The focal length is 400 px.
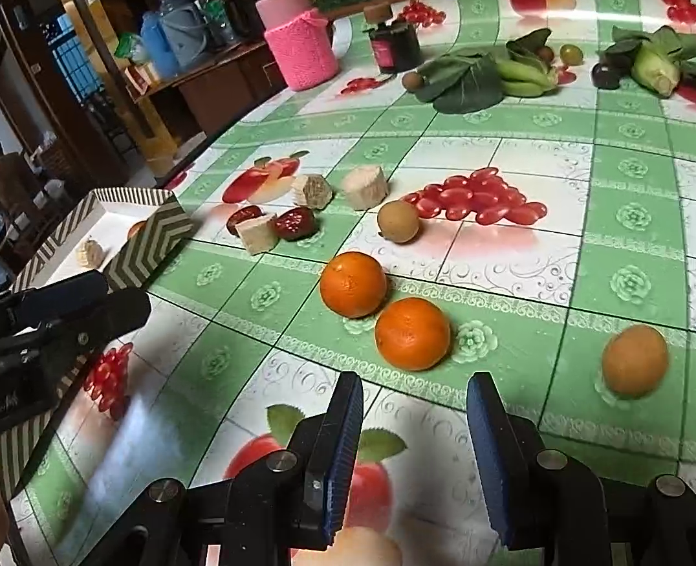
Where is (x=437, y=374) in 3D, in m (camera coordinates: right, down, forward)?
(0.037, 0.039, 0.164)

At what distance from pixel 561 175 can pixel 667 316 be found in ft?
0.382

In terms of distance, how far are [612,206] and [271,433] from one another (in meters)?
0.214

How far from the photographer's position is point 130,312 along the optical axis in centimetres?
15.5

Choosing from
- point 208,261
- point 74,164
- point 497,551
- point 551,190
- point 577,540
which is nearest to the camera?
point 577,540

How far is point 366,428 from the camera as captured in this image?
0.518 ft

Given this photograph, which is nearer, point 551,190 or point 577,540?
point 577,540

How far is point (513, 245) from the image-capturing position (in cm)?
19.4

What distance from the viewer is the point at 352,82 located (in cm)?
46.2

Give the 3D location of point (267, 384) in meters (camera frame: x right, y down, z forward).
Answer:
(-0.041, 0.050, 0.192)

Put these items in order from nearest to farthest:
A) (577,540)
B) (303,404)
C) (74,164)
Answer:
1. (577,540)
2. (303,404)
3. (74,164)

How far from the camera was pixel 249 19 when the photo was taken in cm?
126.9

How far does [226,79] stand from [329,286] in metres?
1.536

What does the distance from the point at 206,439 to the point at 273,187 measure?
217 millimetres

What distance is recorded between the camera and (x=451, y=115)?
31.1 cm

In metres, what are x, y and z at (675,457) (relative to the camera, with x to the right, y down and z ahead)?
(0.116, 0.065, 0.098)

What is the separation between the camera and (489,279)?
0.186m

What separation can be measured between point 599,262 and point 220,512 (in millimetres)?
187

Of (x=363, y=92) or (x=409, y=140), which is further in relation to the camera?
(x=363, y=92)

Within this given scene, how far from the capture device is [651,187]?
18.2 centimetres

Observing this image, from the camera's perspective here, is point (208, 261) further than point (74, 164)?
No

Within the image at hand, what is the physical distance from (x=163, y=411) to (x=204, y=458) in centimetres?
4.8

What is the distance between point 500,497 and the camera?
6.9cm
